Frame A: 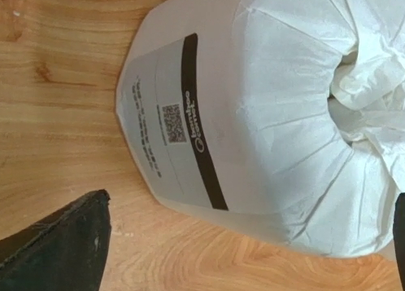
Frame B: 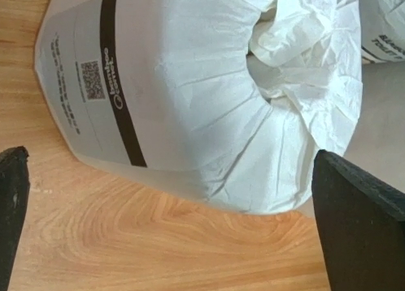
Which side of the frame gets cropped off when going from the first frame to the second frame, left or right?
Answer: Left
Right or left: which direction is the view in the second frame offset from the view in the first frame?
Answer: Right
